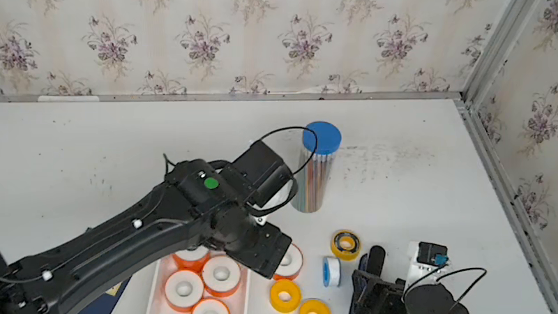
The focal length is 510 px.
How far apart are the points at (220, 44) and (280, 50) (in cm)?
14.1
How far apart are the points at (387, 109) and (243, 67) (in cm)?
36.1
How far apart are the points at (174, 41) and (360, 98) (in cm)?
48.0
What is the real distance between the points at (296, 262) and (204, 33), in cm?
54.1
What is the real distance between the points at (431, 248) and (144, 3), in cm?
73.9
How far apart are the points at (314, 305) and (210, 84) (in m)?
0.592
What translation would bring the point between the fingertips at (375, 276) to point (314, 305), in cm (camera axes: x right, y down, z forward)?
-8.5, 6.9, 6.7
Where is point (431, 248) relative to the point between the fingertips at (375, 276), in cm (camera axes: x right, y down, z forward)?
4.1, -6.9, -11.7
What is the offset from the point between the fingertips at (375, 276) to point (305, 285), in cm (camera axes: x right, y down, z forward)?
-9.6, 4.2, 10.0
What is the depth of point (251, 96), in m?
1.279
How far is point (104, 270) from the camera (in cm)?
47.7
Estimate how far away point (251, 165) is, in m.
0.612
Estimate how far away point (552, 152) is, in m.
1.030
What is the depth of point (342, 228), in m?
0.998
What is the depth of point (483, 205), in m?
1.051
